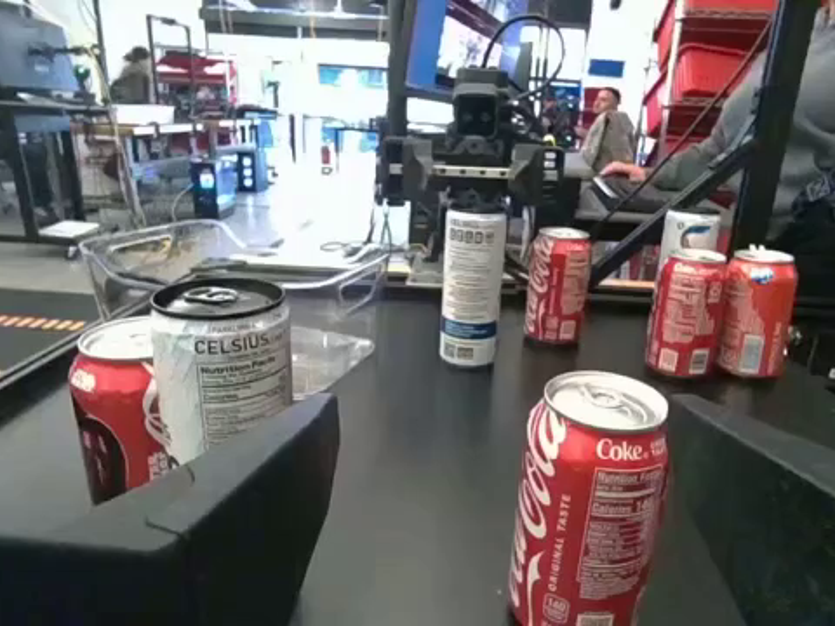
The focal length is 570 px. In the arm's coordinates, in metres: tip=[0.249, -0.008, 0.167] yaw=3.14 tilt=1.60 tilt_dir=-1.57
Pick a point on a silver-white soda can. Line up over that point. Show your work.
Silver-white soda can: at (221, 315)
Where the gripper would land: below the picture
Error right in the picture ≈ -0.106 m
Error up in the picture ≈ 0.115 m
Picture right, in the arm's axes = (cos(yaw), sin(yaw)) = (cos(3.14), sin(3.14)) = (-1.000, 0.002)
Picture up, in the arm's axes = (-sin(yaw), cos(yaw)) = (-0.002, -1.000)
Move = error right × picture right + error up × picture up = -0.106 × (-1.000, 0.002) + 0.115 × (-0.002, -1.000) = (0.106, -0.115) m
New position = tip + move = (0.249, -0.008) + (0.106, -0.115) = (0.355, -0.123) m
Length of the move = √(0.106² + (-0.115)²) = 0.156 m
Already lined up (within 0.02 m)? 0.156 ≥ 0.02, so no
